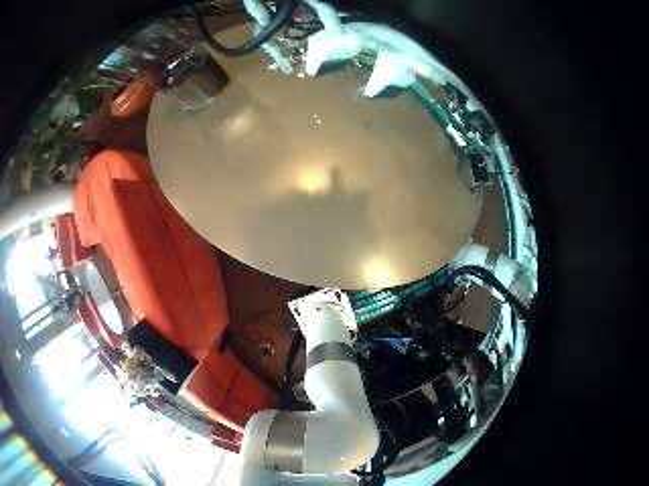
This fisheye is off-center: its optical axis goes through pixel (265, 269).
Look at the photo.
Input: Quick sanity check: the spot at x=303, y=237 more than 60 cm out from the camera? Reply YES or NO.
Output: NO
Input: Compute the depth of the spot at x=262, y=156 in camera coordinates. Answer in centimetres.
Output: Approximately 21.5 cm.
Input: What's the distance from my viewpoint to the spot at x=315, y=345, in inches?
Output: That's 9.5 in.
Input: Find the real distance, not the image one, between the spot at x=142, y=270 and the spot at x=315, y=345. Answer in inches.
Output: Straight line: 27.4 in.
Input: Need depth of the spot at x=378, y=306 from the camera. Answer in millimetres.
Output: About 315 mm from the camera.
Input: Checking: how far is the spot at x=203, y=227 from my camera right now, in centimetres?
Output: 27.7 cm.
